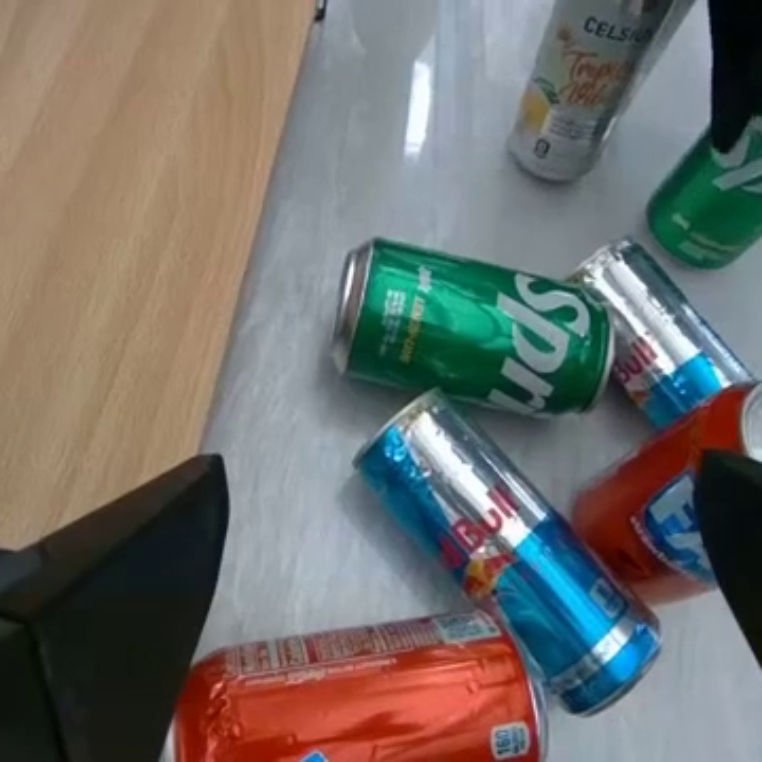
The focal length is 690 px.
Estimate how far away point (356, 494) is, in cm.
31.5
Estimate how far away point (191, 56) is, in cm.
35.5
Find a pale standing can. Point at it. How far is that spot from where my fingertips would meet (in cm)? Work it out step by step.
Where the fingertips would meet: pixel (461, 498), depth ≈ 10.9 cm
Pale standing can: pixel (587, 85), depth ≈ 35.9 cm
Forward = object depth − fingertip depth = 35.9 − 10.9 = 25.0 cm
Right of the fingertips ≈ 9.1 cm
Down from the fingertips ≈ -17.3 cm
Straight-line distance = √(forward² + right² + down²) = √(25.0² + 9.1² + (-17.3)²) = 31.7 cm
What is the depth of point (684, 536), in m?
0.254
